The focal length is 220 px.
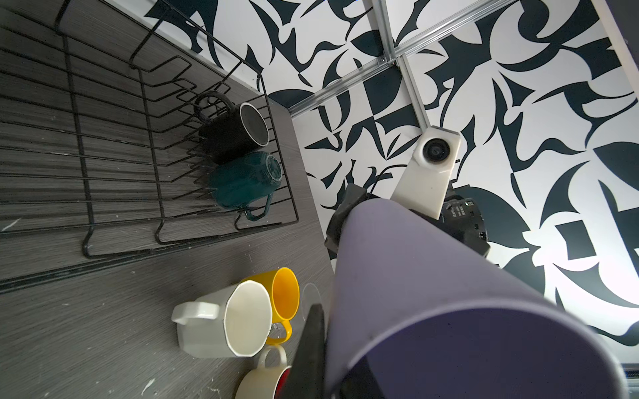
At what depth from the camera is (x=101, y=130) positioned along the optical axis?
0.29m

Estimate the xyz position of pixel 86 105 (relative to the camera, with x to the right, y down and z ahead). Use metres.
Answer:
(-0.309, -0.104, 0.286)

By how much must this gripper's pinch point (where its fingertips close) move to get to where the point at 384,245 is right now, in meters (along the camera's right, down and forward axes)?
(0.026, -0.028, 0.004)

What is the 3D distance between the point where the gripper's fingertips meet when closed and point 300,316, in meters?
0.55

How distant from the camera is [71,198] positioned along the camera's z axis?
247 millimetres

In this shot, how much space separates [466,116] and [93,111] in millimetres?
905

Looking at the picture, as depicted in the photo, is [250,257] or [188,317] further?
[250,257]

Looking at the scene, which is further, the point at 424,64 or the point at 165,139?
the point at 424,64

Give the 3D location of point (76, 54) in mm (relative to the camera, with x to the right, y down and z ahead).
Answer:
(-326, -167, 289)

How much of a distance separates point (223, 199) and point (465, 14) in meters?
0.90

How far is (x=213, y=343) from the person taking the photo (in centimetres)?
26.5

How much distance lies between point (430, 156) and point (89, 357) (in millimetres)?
388

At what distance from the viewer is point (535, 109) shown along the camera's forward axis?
67.4 centimetres

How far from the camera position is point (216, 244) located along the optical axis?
16.06 inches

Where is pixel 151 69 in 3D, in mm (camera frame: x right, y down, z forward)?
(-308, -203, 391)

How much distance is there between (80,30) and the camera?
307mm

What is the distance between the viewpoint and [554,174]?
0.66m

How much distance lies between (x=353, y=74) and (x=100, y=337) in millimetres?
912

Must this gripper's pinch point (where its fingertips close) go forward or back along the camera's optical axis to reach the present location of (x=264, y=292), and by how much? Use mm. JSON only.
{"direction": "forward", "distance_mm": 235}

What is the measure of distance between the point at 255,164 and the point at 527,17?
921 mm

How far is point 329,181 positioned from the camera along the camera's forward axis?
3.000 feet

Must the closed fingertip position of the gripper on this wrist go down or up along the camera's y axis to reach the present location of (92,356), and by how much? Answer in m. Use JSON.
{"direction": "down", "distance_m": 0.108}

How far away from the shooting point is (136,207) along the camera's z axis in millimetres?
305

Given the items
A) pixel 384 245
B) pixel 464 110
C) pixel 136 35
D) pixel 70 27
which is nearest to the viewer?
pixel 384 245

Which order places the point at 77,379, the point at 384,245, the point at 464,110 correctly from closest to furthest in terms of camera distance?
the point at 384,245 → the point at 77,379 → the point at 464,110

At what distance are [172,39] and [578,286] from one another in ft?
3.93

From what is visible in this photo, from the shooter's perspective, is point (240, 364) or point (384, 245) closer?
point (384, 245)
